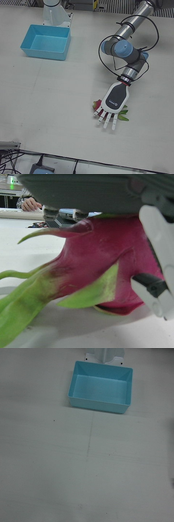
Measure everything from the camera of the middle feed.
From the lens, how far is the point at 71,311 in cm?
18.1

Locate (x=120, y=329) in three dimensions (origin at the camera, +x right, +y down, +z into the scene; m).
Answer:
(0.032, 0.065, 0.167)

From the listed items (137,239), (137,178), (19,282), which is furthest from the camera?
(19,282)

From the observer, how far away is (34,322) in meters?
0.164

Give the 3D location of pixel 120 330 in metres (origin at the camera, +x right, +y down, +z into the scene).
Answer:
(0.031, 0.065, 0.166)

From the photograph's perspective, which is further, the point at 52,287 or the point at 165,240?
the point at 52,287

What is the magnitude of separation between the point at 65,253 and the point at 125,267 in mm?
48

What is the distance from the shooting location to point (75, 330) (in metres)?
0.160

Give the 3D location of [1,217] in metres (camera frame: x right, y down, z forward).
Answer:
(-0.387, -0.195, 0.799)

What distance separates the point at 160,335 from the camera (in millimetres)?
166

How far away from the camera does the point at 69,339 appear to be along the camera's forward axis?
0.150 metres

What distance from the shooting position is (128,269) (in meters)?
0.135

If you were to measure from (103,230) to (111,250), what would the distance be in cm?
1.6

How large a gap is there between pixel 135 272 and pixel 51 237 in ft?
0.918

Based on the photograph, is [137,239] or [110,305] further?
[110,305]

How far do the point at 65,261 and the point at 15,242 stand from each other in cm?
22.9

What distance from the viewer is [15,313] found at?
0.129 metres

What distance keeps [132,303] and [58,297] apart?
7.1cm

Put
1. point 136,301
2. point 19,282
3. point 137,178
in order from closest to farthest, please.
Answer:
point 137,178
point 136,301
point 19,282

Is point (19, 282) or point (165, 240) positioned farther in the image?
point (19, 282)

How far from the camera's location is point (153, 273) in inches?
5.42

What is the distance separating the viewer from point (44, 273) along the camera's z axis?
0.144 meters

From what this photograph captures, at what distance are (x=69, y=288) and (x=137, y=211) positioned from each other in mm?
81
